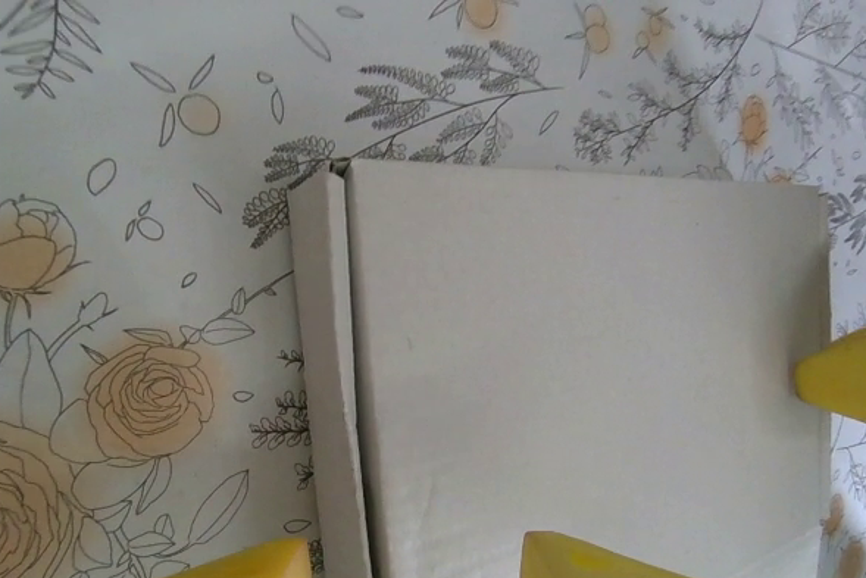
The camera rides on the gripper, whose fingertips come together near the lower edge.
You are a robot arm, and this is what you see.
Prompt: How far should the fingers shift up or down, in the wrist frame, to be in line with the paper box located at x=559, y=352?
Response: 0.009 meters up

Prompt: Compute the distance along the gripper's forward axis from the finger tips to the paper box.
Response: 0.061 meters

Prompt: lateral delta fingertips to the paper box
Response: 0.037 meters right

